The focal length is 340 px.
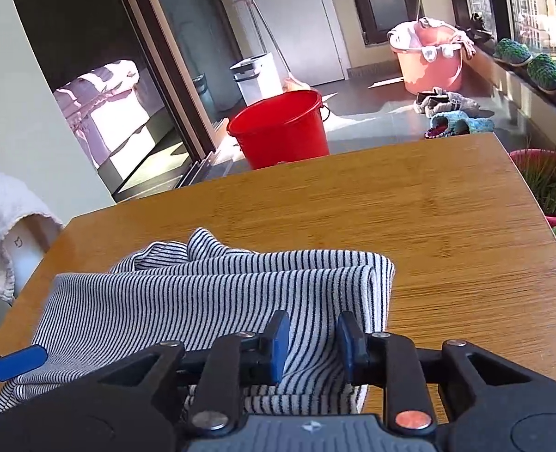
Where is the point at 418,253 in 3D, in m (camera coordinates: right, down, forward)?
(0.092, 0.018, 0.214)

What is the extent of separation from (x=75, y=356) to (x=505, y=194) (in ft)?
1.09

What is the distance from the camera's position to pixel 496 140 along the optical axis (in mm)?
276

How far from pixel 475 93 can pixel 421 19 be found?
0.63m

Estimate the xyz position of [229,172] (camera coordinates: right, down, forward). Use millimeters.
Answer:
(-234, -255, 1617)

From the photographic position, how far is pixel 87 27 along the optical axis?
1.41 m

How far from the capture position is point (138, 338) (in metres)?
0.17

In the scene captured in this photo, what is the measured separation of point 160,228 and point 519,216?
0.33 m

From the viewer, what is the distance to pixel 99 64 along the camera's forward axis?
5.429 ft

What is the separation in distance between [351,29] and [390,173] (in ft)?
7.15

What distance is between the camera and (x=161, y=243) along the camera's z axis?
28.9 cm

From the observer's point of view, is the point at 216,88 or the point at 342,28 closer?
the point at 342,28

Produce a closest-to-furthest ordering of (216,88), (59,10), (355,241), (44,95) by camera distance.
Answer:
(355,241) → (44,95) → (59,10) → (216,88)

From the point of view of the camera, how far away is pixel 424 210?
0.790 feet

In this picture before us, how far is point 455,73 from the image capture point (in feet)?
4.87

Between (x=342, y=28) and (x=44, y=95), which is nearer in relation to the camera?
(x=44, y=95)

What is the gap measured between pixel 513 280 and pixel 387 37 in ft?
7.66

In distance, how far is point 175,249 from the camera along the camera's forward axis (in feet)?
0.92

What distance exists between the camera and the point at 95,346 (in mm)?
187

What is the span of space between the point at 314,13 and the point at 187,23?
865 mm

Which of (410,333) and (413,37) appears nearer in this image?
(410,333)

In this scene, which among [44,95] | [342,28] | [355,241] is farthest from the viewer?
[342,28]

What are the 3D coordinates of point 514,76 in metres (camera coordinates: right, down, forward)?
(0.966, -0.647, 1.094)
